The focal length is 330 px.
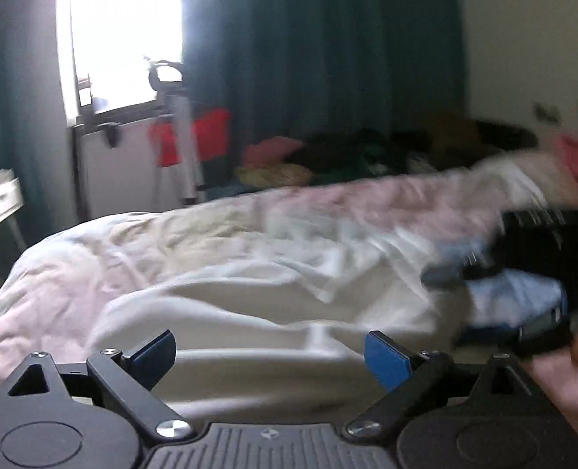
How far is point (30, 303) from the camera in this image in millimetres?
368

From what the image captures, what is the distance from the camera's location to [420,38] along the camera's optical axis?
148.6 cm

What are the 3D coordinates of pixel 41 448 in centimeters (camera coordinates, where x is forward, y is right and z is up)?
(3.8, -4.7, -4.1)

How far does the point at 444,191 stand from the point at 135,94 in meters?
1.619

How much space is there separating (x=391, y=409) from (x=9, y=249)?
2.066 meters

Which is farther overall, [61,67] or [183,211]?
[61,67]

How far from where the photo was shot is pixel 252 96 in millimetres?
1516

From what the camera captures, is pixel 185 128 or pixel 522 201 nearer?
pixel 522 201

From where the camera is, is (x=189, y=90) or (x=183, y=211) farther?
(x=189, y=90)

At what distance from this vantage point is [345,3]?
54.67 inches

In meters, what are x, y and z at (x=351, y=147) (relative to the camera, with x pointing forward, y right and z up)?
(1.371, 0.275, 0.379)

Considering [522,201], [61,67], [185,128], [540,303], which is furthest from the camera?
[61,67]

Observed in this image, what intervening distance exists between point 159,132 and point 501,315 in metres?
1.224

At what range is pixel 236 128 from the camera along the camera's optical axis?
1.551 metres

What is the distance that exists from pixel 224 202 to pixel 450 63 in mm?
1685

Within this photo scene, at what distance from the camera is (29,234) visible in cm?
142.2

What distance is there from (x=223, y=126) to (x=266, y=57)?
1.723 ft

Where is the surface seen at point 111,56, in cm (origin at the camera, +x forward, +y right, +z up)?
(143.2, -97.5, 102.0)

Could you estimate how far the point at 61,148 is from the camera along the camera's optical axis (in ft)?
4.777

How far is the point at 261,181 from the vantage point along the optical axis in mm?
1368

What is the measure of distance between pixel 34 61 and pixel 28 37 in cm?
17.8

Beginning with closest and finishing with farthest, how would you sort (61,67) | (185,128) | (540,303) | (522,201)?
(540,303) → (522,201) → (185,128) → (61,67)

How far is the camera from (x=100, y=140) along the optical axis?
152.0 cm
